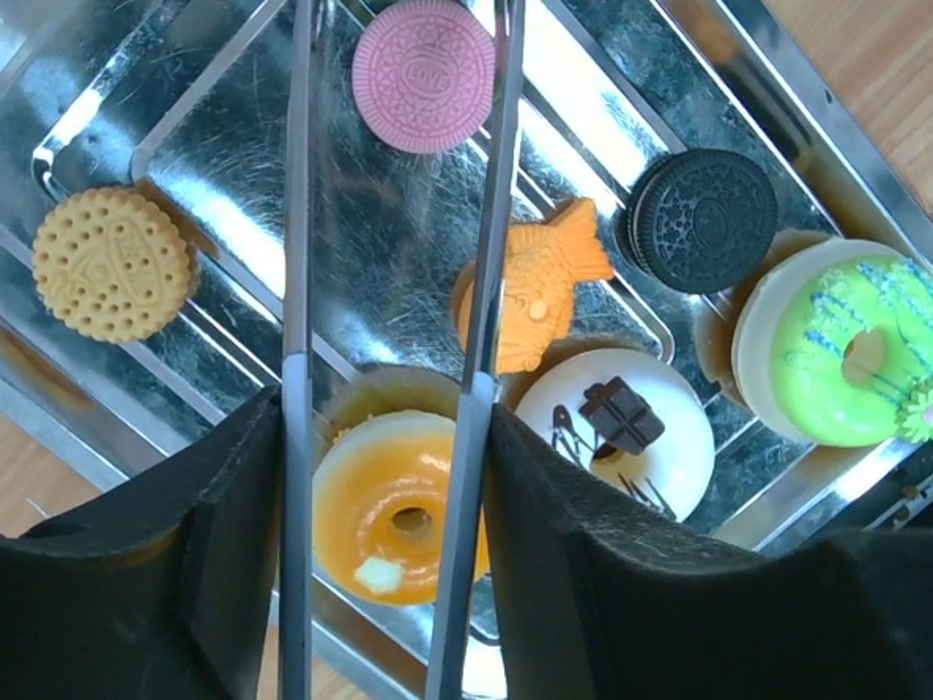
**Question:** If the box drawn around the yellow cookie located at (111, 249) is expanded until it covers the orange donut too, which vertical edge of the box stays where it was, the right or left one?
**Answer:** Left

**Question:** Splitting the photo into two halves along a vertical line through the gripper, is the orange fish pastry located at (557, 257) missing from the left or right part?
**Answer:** Left

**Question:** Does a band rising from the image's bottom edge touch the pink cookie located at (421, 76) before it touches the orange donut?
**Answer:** No

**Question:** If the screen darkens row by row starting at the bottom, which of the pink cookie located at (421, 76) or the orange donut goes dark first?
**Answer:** The orange donut

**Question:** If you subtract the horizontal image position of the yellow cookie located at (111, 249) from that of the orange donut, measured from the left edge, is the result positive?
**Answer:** Yes

